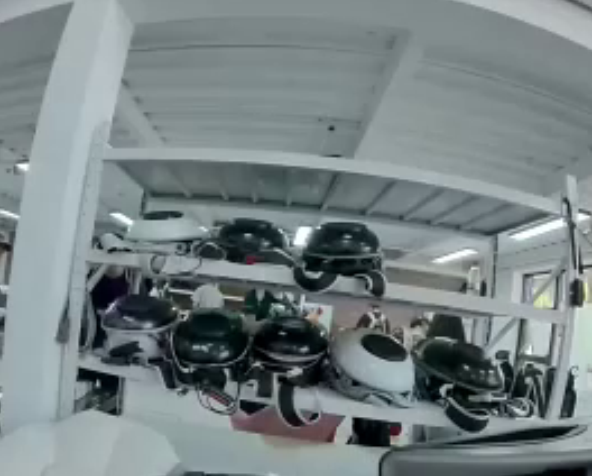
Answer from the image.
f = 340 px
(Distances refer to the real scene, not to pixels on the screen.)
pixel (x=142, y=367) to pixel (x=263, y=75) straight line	205 cm
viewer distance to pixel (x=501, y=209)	151 cm
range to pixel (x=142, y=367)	105 cm
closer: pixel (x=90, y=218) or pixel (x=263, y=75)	Pixel (x=90, y=218)
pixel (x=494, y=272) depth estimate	181 cm
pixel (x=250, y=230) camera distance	132 cm
